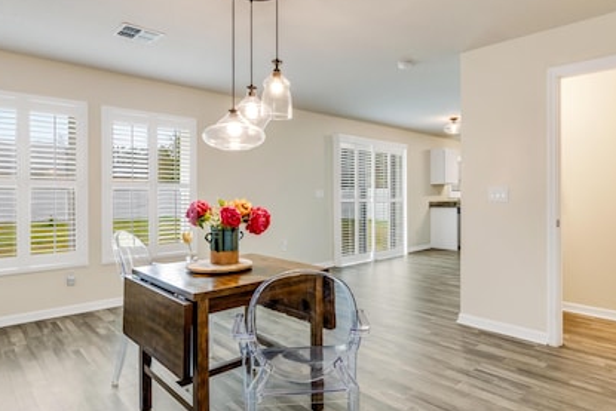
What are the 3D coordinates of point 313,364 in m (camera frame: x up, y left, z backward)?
(-0.70, -0.03, -1.74)

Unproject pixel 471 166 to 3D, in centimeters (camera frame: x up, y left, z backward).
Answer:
(33, -142, -328)

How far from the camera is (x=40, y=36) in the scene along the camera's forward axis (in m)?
3.18

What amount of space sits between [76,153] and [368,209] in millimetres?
4263

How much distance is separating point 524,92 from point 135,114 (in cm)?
374

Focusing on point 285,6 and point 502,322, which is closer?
point 285,6

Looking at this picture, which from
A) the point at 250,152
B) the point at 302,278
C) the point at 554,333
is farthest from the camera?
the point at 250,152

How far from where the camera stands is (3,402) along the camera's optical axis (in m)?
2.29

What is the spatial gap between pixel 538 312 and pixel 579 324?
0.77 m

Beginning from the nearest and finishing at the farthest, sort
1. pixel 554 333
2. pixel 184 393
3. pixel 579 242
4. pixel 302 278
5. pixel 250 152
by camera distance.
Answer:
pixel 302 278 → pixel 184 393 → pixel 554 333 → pixel 579 242 → pixel 250 152

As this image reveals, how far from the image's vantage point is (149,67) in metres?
3.90

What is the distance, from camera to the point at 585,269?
356 cm

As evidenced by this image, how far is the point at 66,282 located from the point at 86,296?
0.76 ft

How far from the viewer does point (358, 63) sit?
3612 millimetres

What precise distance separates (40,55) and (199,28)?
5.63ft

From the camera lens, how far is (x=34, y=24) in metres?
2.95

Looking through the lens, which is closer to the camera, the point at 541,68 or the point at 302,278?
the point at 302,278

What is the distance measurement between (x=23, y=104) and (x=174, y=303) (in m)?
3.04

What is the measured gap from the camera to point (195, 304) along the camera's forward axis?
5.55ft

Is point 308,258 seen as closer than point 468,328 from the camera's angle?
No

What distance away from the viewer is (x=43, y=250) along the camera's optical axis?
3.82 m

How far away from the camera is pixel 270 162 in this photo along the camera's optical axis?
5.40m

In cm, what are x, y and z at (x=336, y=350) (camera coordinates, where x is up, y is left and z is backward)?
(-67, -14, -180)
